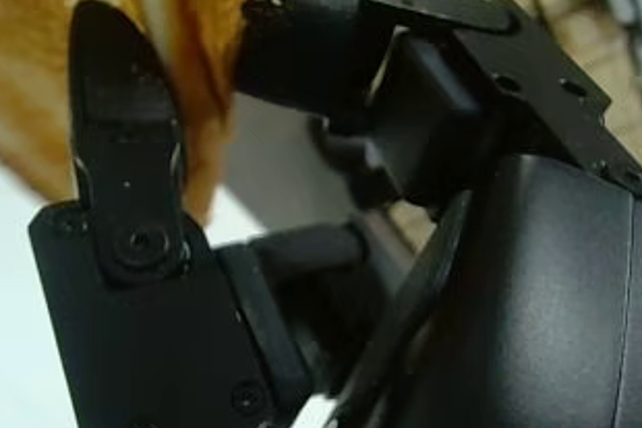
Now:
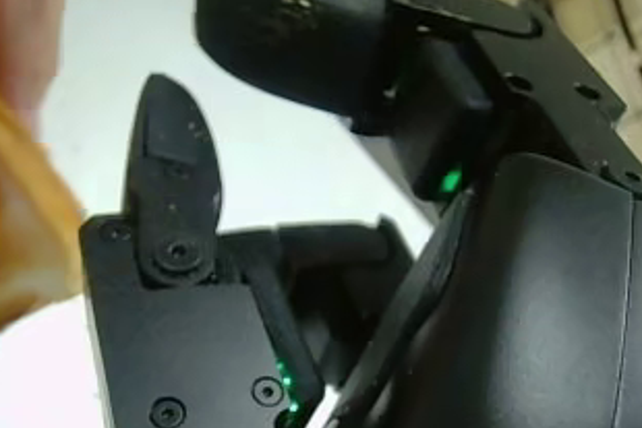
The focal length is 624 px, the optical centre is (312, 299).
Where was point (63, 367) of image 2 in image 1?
out of view
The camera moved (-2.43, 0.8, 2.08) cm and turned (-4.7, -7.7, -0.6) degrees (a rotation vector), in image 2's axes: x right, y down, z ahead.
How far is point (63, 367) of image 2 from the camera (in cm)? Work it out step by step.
In image 1: out of view, so can't triangulate
Depth by eye ≈ 25.8 cm
